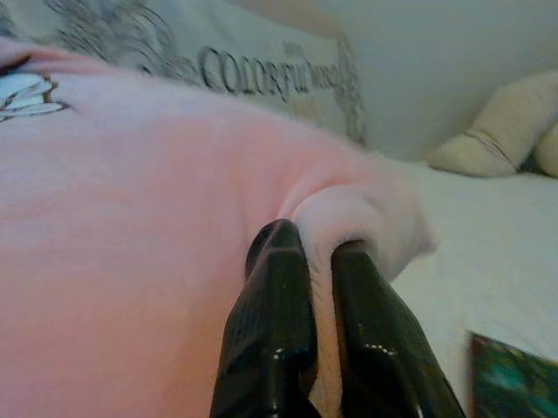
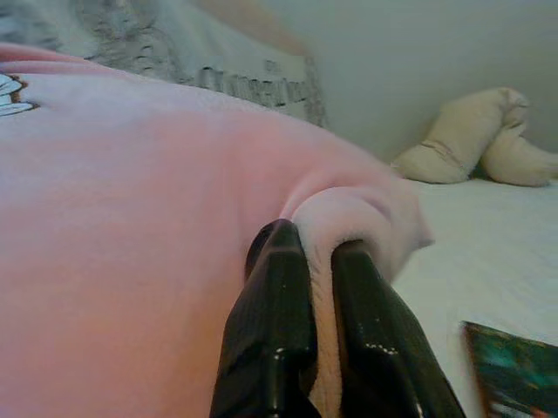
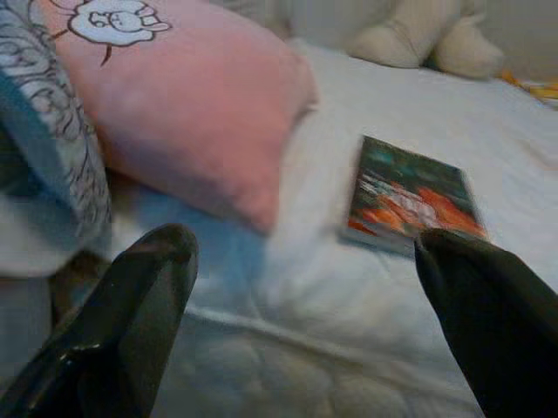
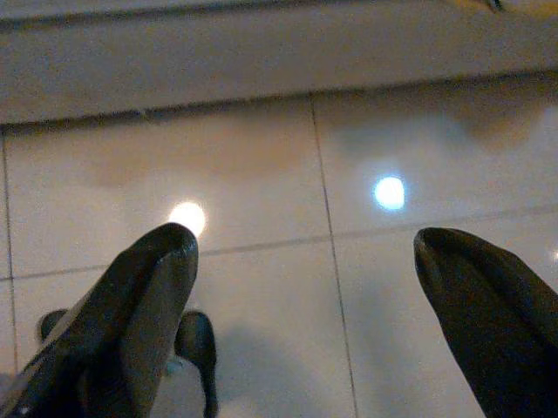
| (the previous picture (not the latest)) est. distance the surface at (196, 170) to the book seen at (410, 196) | 239 mm. |
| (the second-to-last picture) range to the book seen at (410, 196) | 379 mm. |
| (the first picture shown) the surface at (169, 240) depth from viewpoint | 109 mm. |
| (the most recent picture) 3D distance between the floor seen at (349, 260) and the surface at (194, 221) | 286 mm. |
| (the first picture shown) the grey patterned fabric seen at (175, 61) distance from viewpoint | 407 mm. |
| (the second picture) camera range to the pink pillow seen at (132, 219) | 106 mm. |
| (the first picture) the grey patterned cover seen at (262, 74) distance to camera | 616 mm. |
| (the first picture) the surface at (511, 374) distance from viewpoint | 305 mm. |
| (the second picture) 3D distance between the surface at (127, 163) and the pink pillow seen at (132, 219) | 29 mm. |
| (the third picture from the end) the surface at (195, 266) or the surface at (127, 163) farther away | The surface at (127, 163). |
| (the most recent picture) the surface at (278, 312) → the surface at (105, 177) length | 390 mm. |
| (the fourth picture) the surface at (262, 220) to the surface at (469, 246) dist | 556 mm. |
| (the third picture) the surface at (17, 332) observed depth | 312 mm. |
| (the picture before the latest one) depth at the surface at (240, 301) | 306 mm. |
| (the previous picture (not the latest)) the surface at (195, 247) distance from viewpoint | 100 mm. |
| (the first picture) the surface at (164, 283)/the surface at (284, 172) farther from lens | The surface at (284, 172). |
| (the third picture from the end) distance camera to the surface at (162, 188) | 119 mm. |
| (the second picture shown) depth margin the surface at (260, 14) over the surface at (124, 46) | 474 mm. |
